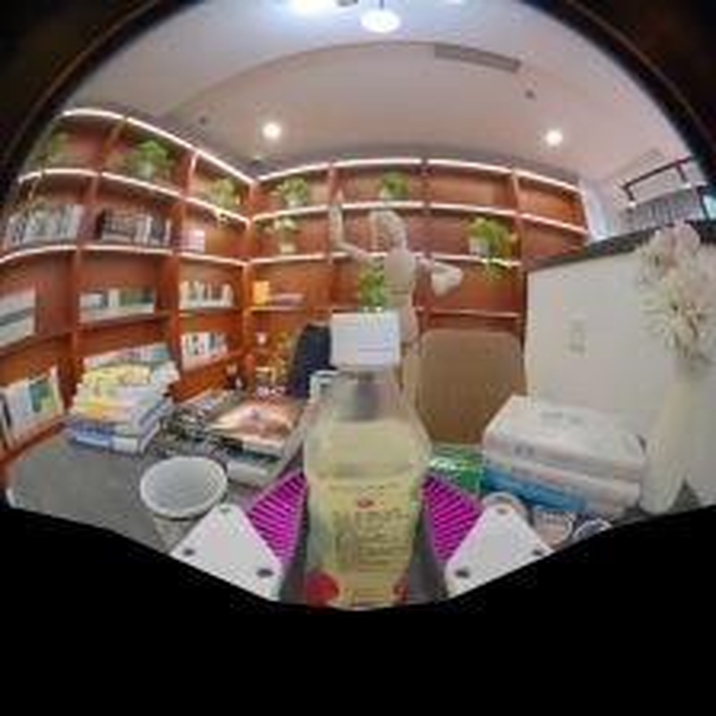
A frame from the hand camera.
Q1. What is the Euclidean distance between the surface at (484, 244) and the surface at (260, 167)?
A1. ~7.0 feet

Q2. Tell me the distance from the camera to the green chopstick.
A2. can't see any green chopstick

